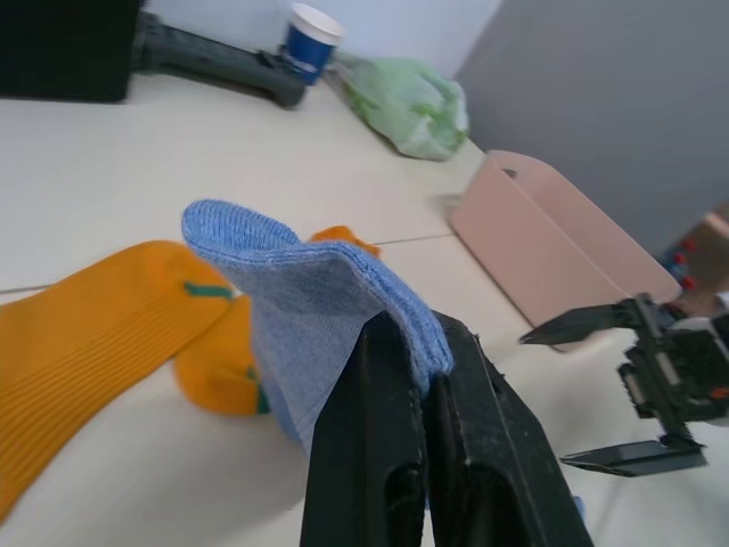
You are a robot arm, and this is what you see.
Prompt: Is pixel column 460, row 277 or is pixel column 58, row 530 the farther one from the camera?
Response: pixel column 460, row 277

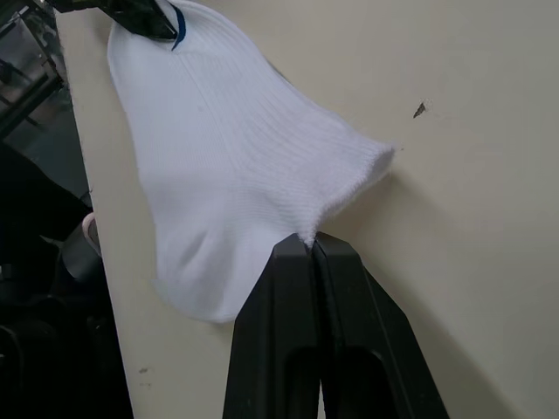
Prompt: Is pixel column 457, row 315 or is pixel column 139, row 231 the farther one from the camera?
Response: pixel column 139, row 231

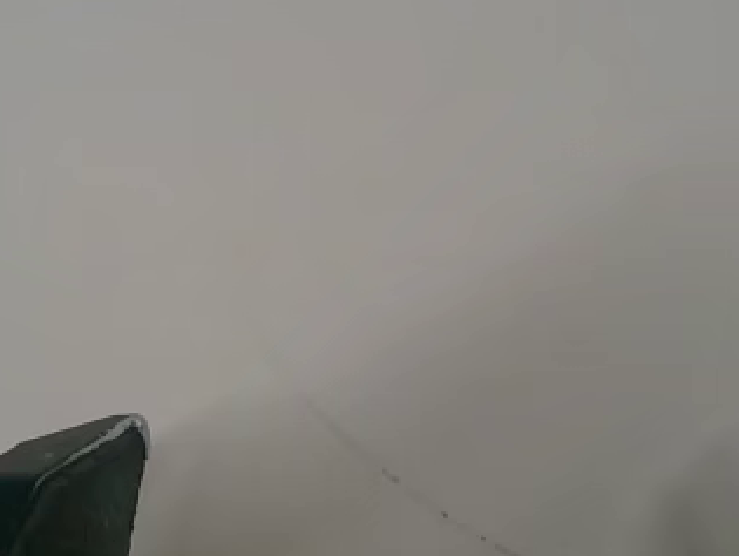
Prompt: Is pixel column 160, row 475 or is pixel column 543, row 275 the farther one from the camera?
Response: pixel column 543, row 275

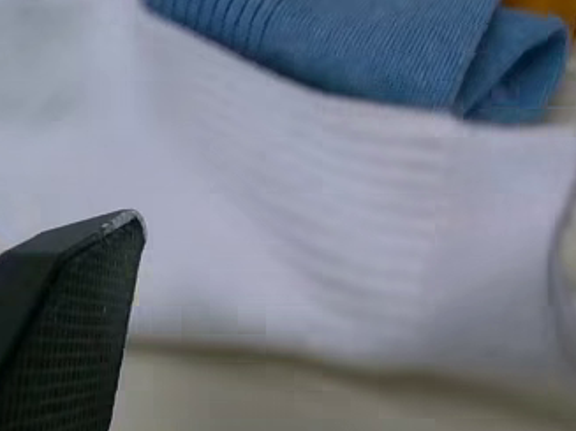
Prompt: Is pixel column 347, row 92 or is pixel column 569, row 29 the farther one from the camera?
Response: pixel column 569, row 29

